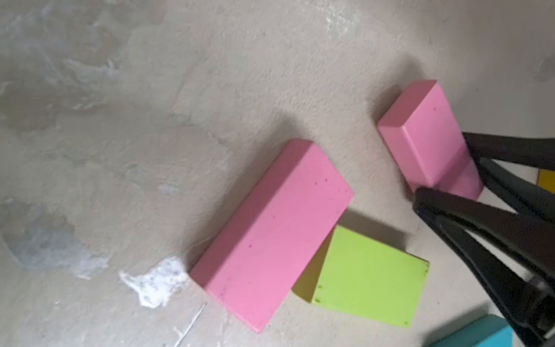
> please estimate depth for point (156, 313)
About 14.3 cm from the camera.
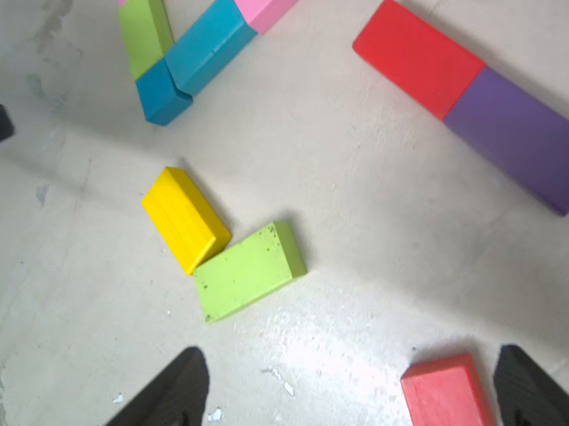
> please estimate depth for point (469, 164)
About 15.7 cm from the camera.
